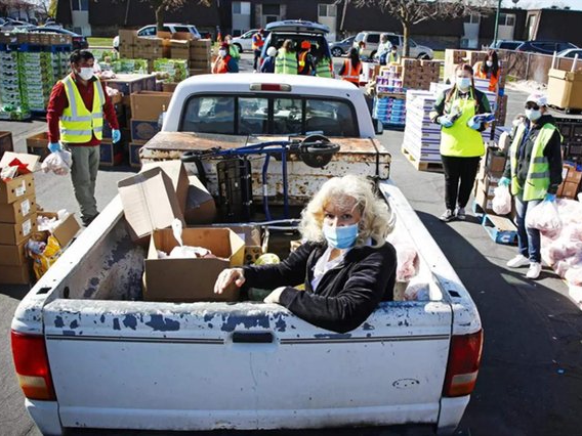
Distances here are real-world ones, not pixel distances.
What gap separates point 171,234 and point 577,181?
18.4ft

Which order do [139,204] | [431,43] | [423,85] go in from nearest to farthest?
[139,204] < [423,85] < [431,43]

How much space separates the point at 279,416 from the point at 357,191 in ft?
3.46

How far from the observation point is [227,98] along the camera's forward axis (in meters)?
4.98

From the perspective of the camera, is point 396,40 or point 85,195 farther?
point 396,40

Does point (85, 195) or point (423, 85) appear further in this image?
point (423, 85)

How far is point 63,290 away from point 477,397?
2.88 m

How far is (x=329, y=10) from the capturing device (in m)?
49.3

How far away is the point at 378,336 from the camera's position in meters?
2.34

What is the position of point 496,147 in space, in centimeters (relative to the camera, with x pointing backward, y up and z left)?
(-777, 94, -275)

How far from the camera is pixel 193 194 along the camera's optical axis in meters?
4.03

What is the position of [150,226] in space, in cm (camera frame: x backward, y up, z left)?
(-351, -5, 86)

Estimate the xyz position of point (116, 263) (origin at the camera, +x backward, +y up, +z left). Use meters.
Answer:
(-3.36, -0.27, 1.03)

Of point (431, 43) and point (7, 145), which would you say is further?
point (431, 43)

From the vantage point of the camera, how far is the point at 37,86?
45.5 feet

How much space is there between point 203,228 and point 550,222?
3.70 metres

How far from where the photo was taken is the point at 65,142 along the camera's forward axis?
6.90m

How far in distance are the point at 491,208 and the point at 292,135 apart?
3.94 meters

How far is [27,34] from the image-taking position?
13426 millimetres

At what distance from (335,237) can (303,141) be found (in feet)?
5.76

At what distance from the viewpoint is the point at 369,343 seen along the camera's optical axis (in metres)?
2.34

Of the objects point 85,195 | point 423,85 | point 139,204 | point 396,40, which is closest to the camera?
point 139,204

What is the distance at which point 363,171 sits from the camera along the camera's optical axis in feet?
14.0
